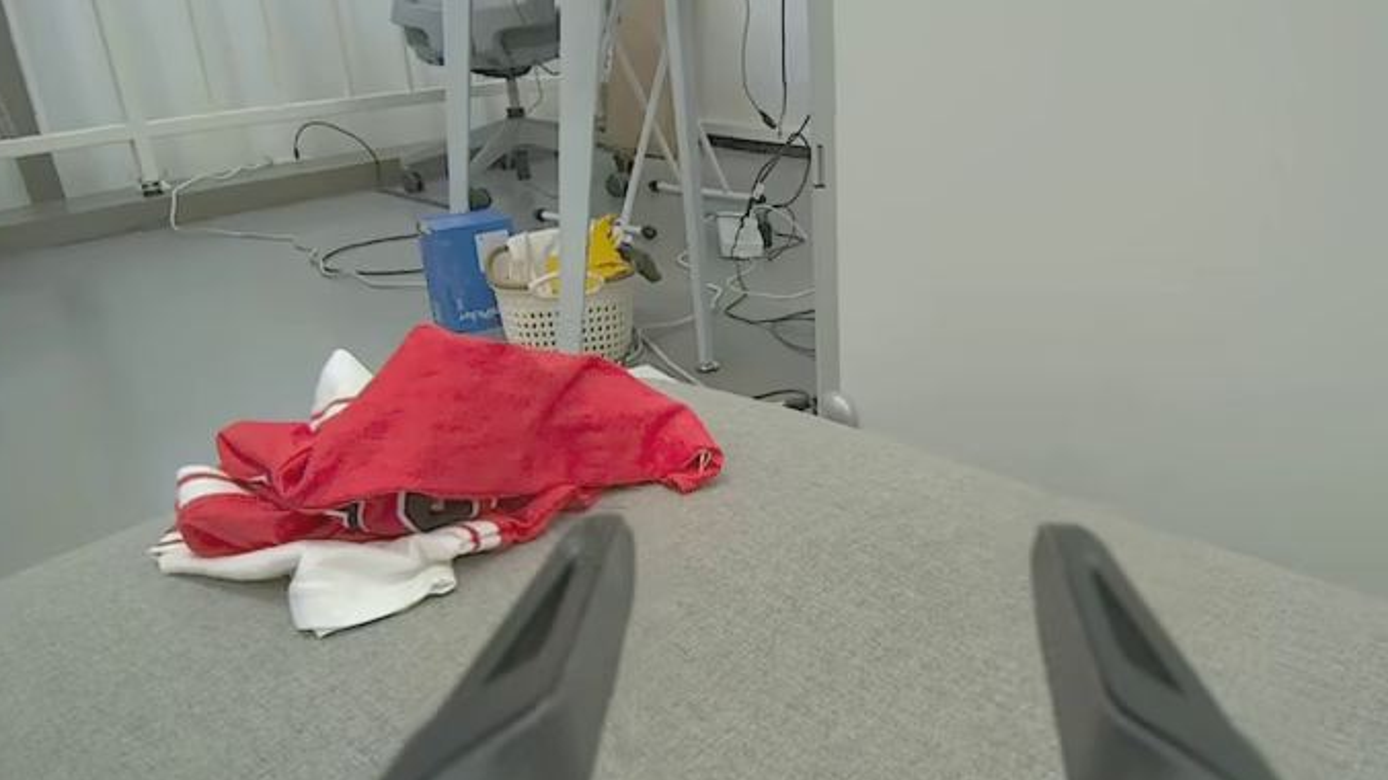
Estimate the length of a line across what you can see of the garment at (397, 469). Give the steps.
Actual size: about 21.7 cm
Edges: (160, 569), (628, 374)
Apparent size = sqrt((628 - 160)^2 + (569 - 374)^2) = 507 px
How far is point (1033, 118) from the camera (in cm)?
65.9
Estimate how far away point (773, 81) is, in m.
2.936
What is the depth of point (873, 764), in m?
0.299
